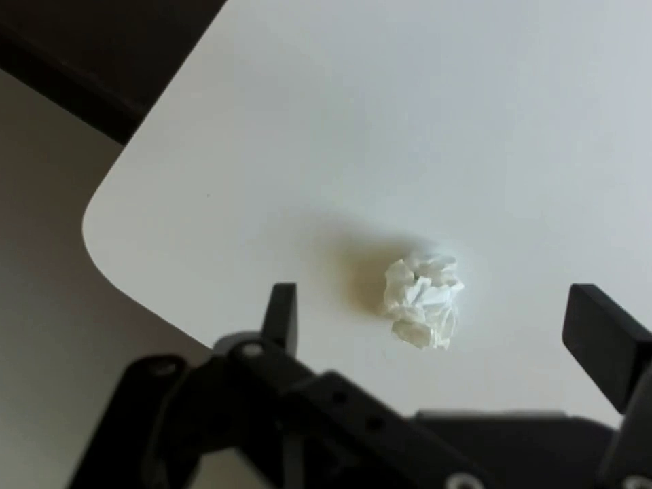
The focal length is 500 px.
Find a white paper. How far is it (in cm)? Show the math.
Pixel: (424, 284)
Edges: (419, 347), (427, 254)
Size in pixels = sqrt((427 - 419)^2 + (347 - 254)^2) = 93 px
True size ≈ 4.5 cm
Depth = focal length * true size / size in pixels = 500 * 4.5 / 93 = 24.2 cm
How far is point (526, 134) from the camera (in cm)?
20.6
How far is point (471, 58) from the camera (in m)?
0.192
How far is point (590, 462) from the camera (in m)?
0.084
